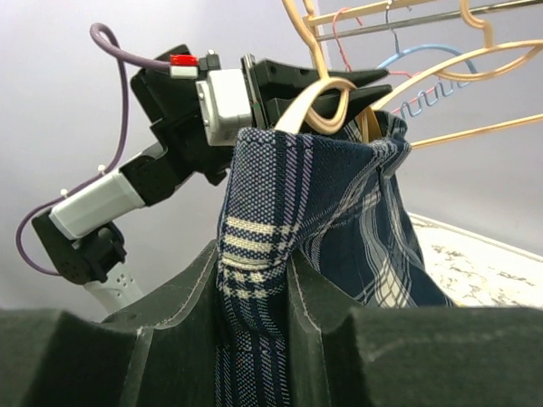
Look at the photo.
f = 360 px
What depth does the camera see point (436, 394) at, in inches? Roughly 1.2 inches
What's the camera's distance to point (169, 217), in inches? Roughly 36.1 inches
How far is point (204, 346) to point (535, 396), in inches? Roughly 3.0 inches
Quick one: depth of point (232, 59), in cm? Roughly 90.0 centimetres
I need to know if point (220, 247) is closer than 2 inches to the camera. Nope
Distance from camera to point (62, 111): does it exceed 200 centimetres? Nope
